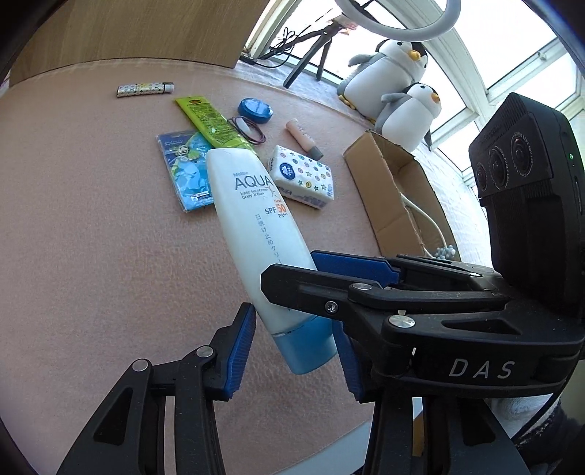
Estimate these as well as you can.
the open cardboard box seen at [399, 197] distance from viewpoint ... 26 cm
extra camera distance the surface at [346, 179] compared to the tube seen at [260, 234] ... 21 cm
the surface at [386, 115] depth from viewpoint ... 44 cm
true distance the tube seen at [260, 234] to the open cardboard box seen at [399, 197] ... 22 cm
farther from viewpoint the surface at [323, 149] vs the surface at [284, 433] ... The surface at [323, 149]
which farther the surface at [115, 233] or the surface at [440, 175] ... The surface at [440, 175]
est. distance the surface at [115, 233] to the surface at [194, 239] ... 7 cm
